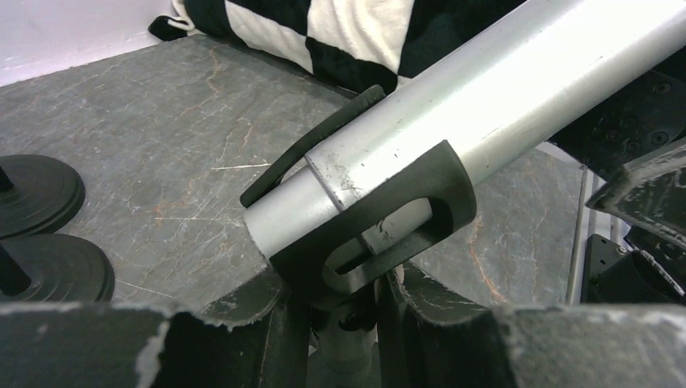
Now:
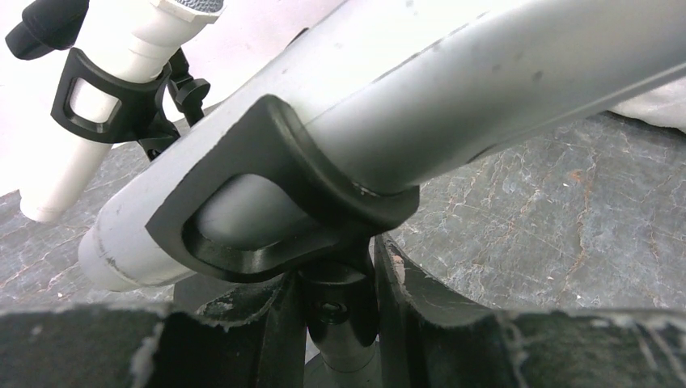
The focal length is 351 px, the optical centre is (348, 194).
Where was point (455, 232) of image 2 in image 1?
hidden
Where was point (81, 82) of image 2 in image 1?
out of view
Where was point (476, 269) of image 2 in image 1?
hidden
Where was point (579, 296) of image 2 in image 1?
hidden
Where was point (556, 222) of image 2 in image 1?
hidden
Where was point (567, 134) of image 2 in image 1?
hidden
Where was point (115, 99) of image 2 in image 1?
out of view
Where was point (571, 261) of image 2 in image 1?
hidden
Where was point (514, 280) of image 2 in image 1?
hidden
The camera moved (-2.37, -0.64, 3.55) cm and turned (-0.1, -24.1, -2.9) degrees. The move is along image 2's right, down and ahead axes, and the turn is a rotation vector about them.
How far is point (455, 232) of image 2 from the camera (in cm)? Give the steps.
Same point in image 1: hidden, so can't triangulate
Estimated depth: about 33.7 cm
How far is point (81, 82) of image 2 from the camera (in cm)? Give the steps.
Same point in image 1: out of view, so can't triangulate
Estimated depth: about 15.8 cm
